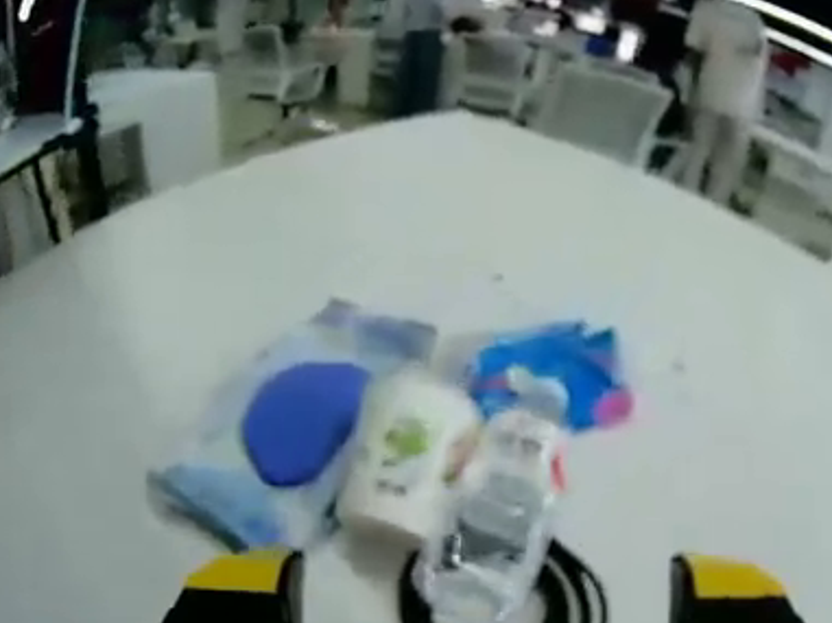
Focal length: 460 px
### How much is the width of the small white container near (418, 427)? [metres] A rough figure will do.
0.06 metres

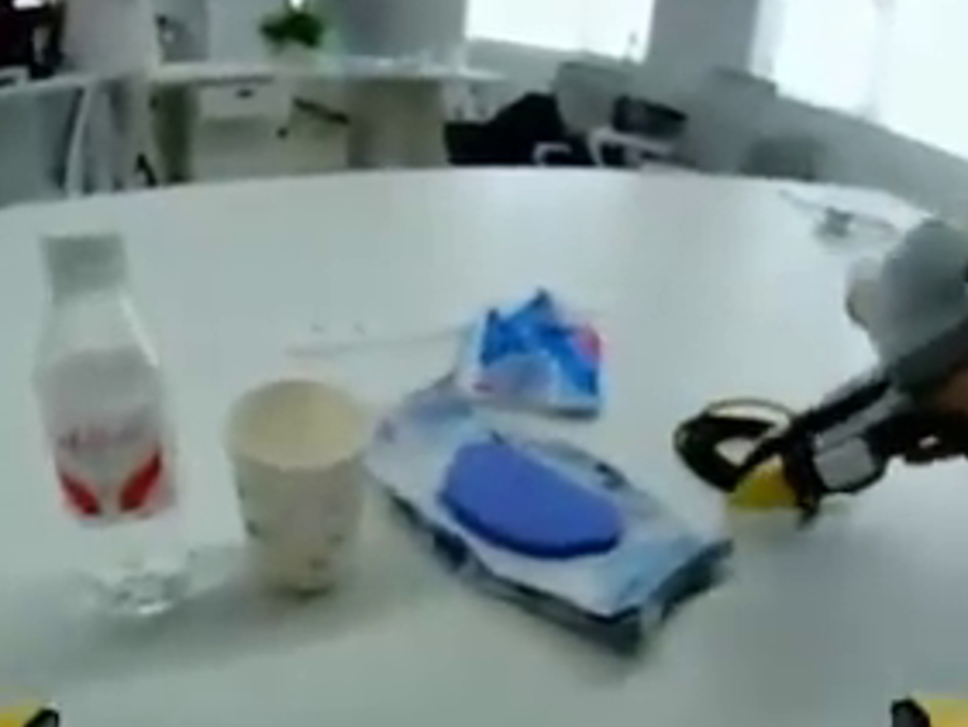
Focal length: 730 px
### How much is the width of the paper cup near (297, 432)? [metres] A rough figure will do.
0.05 metres

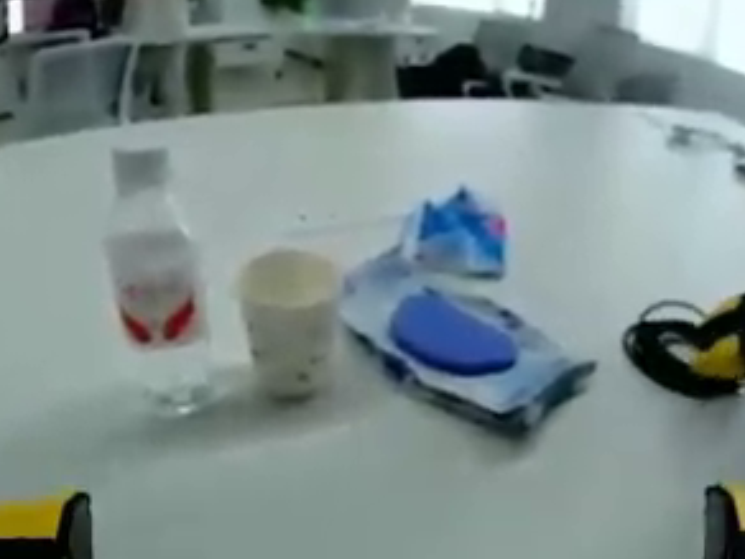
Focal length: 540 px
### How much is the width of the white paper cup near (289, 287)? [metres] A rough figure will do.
0.06 metres

